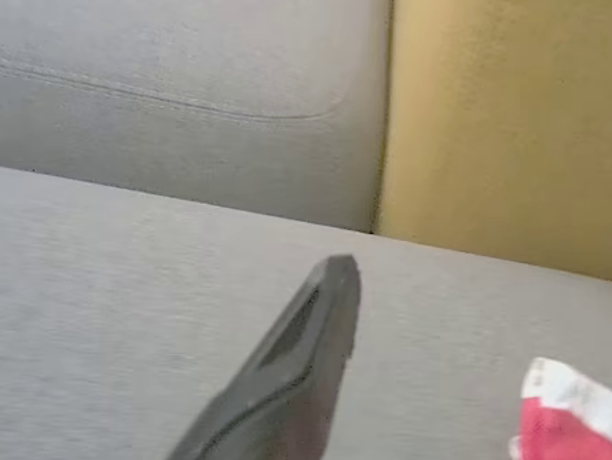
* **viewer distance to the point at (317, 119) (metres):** 0.503
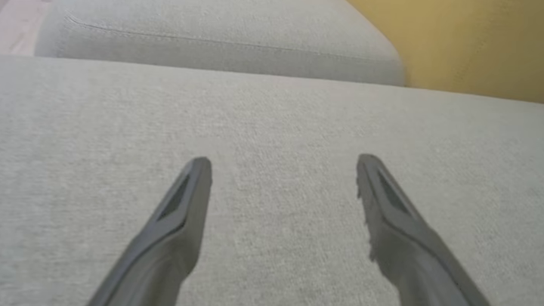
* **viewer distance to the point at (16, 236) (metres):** 0.159
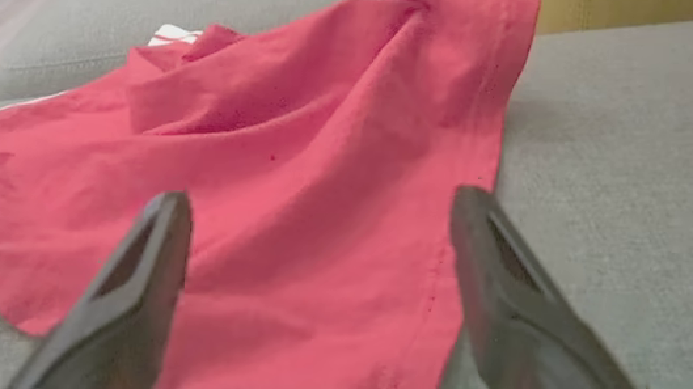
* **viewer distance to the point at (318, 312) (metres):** 0.223
